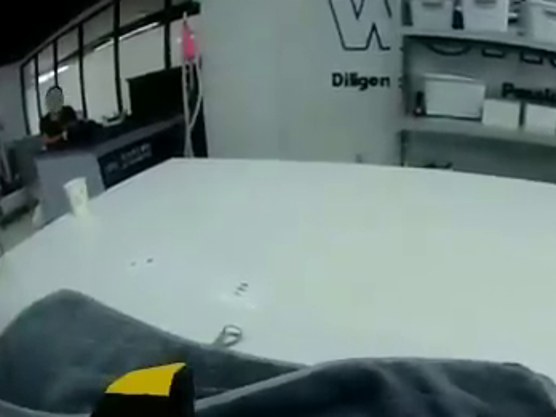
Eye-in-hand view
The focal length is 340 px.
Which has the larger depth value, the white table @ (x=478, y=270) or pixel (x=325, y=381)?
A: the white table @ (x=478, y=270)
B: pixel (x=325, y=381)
A: the white table @ (x=478, y=270)
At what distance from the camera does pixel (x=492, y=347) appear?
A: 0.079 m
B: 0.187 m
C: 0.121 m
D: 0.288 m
D: 0.288 m
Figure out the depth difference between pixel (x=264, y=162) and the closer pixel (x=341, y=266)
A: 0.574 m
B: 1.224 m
A: 0.574 m
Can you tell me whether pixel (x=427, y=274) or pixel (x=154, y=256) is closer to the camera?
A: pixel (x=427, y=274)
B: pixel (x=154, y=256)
A: pixel (x=427, y=274)
